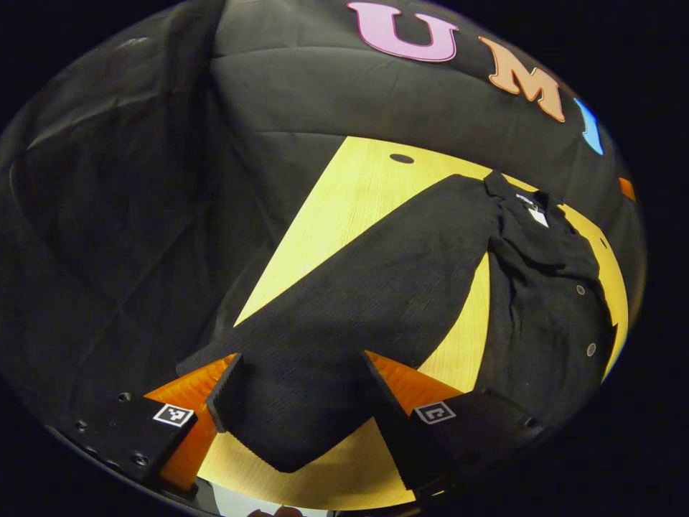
[request] Please give distance of the spot at pixel 199,167 from the spot at pixel 397,373. Use meters. Reply in plain English.
[reply] It comes to 0.640 m.
[request] Please give distance of the spot at pixel 316,215 from the spot at pixel 122,291. Use meters. Reply in plain English.
[reply] It comes to 0.401 m.
[request] Please give distance of the spot at pixel 207,130 from the spot at pixel 140,253. Use meters. Reply in plain English.
[reply] It comes to 0.438 m.
[request] How far does the spot at pixel 397,373 lie from the point of view of this shot, in meters? Reply in plain English.
[reply] Maybe 0.109 m.
